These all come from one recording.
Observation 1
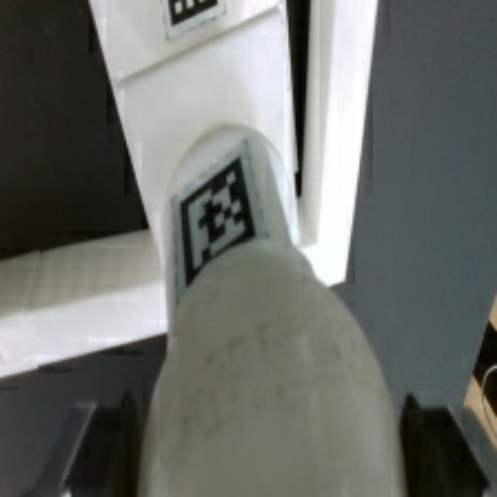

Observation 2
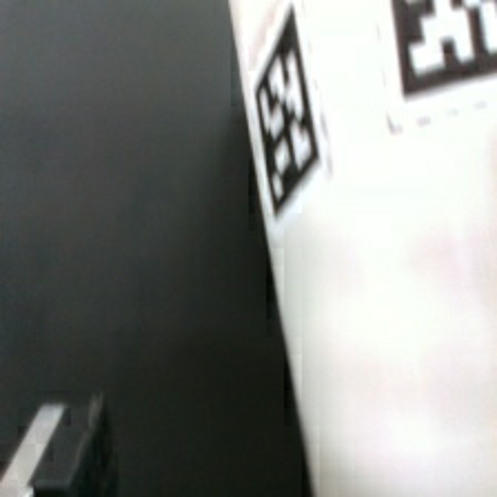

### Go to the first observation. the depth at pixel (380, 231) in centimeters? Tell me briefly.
Measured from the camera, pixel (380, 231) is 24.4cm away.

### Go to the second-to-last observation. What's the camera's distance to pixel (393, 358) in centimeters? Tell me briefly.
Pixel (393, 358) appears at a camera distance of 29.6cm.

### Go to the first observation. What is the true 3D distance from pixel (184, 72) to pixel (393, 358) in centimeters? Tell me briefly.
The vector from pixel (184, 72) to pixel (393, 358) has a length of 22.8cm.

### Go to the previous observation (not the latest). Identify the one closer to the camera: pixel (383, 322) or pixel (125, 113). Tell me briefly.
Looking at pixel (383, 322) and pixel (125, 113), what sits nearer the lens is pixel (125, 113).

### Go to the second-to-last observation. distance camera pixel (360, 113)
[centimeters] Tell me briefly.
From where the picture was taken, pixel (360, 113) is about 17.6cm away.

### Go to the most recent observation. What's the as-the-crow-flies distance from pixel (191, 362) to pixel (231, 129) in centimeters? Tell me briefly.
The vector from pixel (191, 362) to pixel (231, 129) has a length of 5.4cm.

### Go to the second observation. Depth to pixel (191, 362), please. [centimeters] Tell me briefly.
Seen from the camera, pixel (191, 362) lies at a depth of 11.6cm.

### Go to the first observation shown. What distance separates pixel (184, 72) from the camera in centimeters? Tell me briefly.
From the lens, pixel (184, 72) is about 15.2cm away.

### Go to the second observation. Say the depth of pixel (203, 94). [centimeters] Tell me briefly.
The estimated depth of pixel (203, 94) from the camera is 14.2cm.

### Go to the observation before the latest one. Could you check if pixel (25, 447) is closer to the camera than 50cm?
Yes

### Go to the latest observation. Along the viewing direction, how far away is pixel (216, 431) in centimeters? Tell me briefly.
In camera coordinates, pixel (216, 431) has a depth of 11.2cm.

